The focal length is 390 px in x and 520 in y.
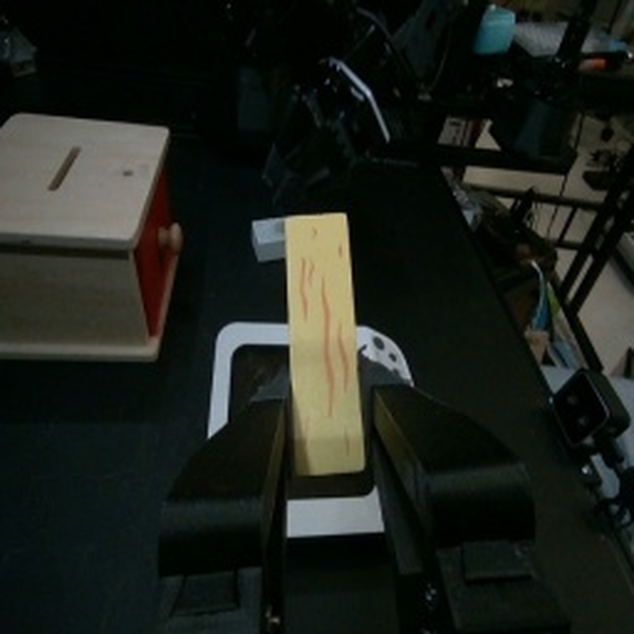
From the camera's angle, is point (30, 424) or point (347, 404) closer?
point (347, 404)

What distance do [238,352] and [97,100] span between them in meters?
0.500

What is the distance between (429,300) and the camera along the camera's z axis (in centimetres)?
45.4

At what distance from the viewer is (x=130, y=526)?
27.9 cm

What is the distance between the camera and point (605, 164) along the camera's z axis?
2.462 m

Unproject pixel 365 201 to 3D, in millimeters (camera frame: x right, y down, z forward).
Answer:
(67, -127, 556)

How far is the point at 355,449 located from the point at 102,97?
70.6cm

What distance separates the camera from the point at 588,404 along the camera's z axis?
34.4 cm

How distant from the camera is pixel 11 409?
0.318 metres

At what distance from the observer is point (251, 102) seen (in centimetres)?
55.5

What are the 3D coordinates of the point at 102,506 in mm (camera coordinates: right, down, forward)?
(-159, 103, 285)

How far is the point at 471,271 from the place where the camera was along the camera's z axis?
497 millimetres

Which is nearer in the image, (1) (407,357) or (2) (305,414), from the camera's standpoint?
(2) (305,414)

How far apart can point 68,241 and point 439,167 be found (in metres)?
0.546

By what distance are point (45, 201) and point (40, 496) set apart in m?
0.168

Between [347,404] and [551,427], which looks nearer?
[347,404]

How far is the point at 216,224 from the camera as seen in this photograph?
1.601 feet
